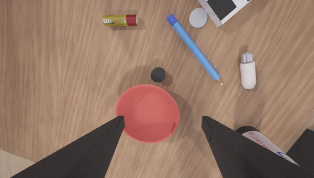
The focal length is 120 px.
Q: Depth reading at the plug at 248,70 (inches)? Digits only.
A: 6.7
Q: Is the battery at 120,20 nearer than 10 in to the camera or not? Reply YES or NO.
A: YES
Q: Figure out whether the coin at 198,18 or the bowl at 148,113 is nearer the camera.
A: coin
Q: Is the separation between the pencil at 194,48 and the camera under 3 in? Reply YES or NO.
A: NO
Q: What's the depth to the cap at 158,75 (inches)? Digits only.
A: 7.4
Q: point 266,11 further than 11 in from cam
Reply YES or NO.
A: NO
